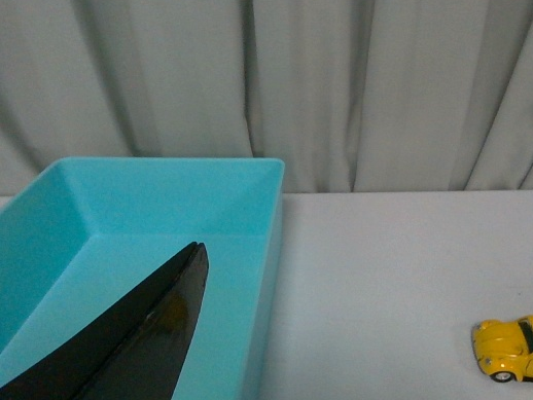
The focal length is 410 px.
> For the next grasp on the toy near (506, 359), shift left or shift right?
right
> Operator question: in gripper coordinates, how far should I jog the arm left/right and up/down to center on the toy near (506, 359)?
right by 131mm / down by 226mm
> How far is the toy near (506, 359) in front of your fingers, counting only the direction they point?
approx. 120mm
